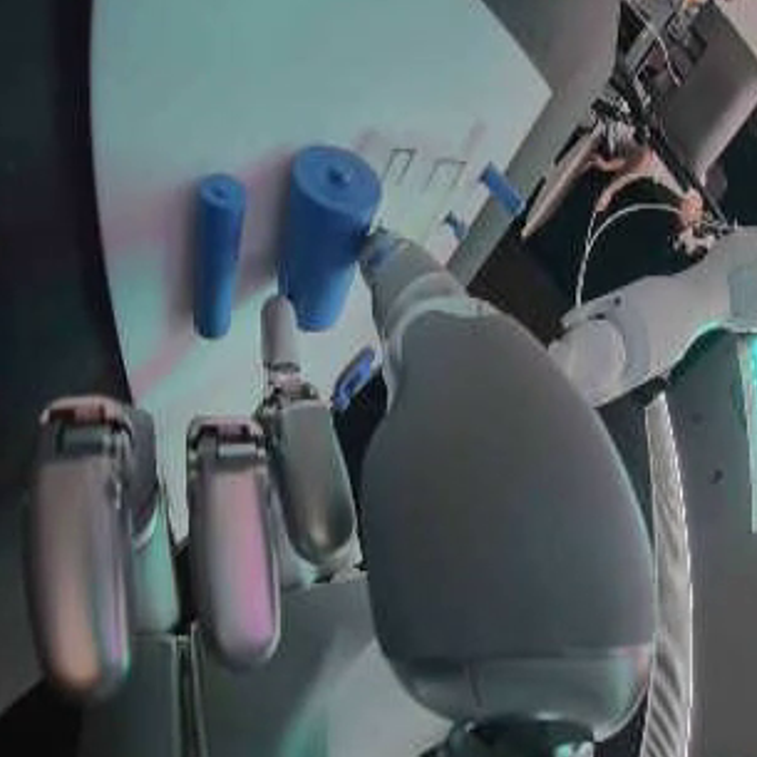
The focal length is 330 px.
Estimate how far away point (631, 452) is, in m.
2.05
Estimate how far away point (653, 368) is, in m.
0.34
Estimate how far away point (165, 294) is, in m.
0.10
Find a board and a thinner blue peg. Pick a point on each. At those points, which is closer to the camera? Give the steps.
Board: at (269, 16), depth ≈ 6.5 cm
Thinner blue peg: at (217, 249), depth ≈ 9.2 cm
Compare the depths: 6.5 < 9.2
Closer to the camera: board
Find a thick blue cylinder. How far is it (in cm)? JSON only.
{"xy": [326, 229], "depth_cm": 11.3}
